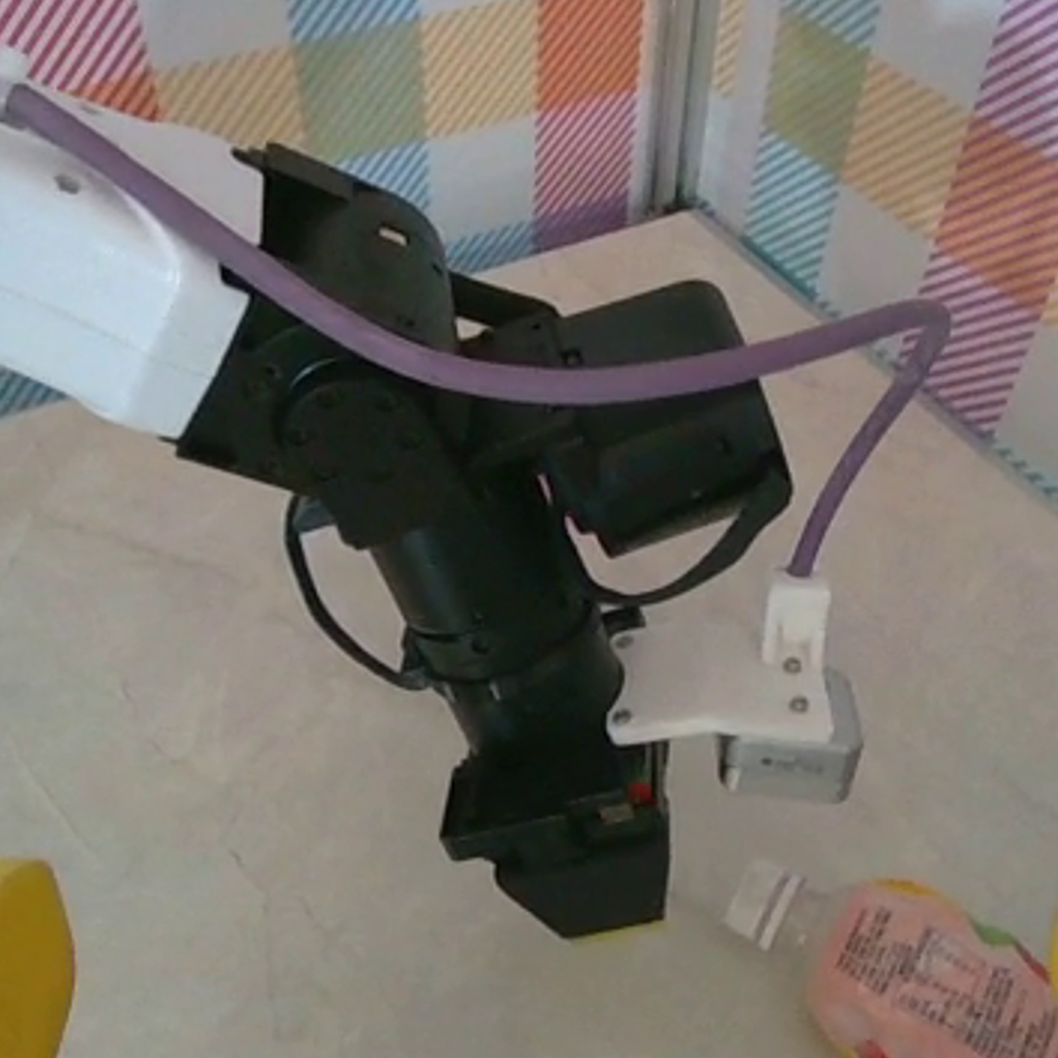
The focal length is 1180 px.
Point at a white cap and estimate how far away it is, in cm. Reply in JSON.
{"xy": [766, 892], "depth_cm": 49.6}
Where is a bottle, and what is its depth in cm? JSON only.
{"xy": [930, 996], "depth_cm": 41.8}
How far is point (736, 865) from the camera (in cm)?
50.5
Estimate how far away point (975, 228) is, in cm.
68.8
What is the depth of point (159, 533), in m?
0.640
